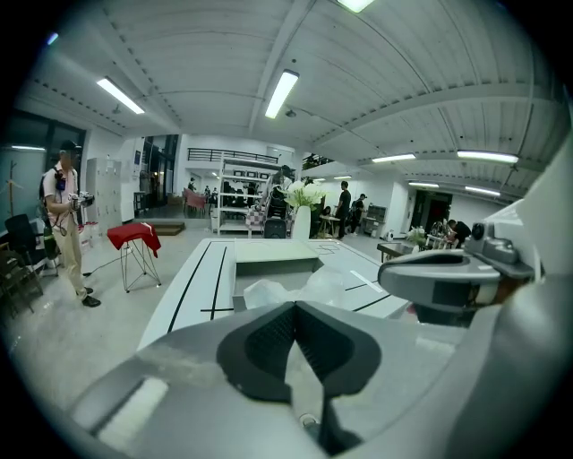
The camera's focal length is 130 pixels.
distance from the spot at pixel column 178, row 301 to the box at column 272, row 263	23.8cm
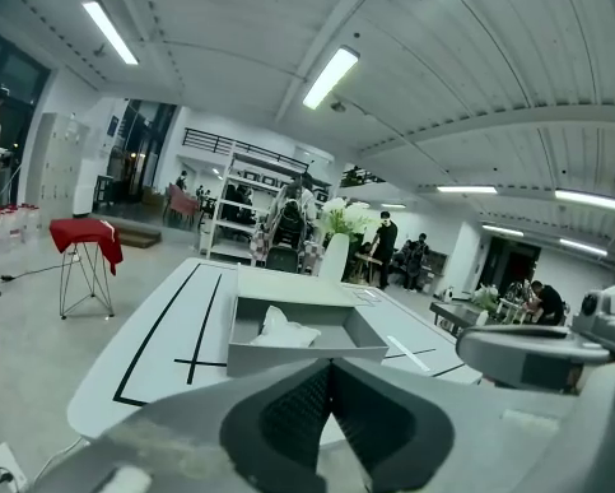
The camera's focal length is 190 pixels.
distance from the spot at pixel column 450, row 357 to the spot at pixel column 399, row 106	277.6cm
